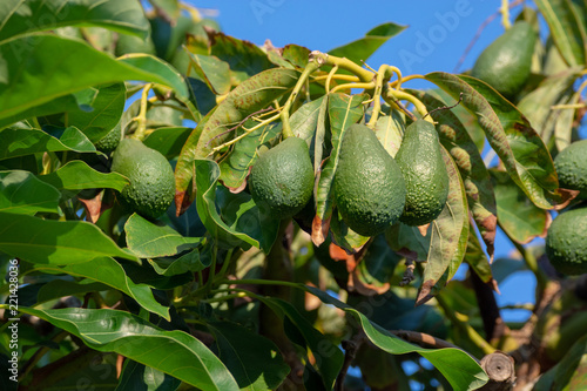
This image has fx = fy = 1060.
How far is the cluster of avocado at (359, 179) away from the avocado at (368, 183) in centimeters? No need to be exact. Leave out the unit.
1
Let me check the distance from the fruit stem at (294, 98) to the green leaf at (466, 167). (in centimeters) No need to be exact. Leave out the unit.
19
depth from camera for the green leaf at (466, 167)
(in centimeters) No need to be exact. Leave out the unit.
102
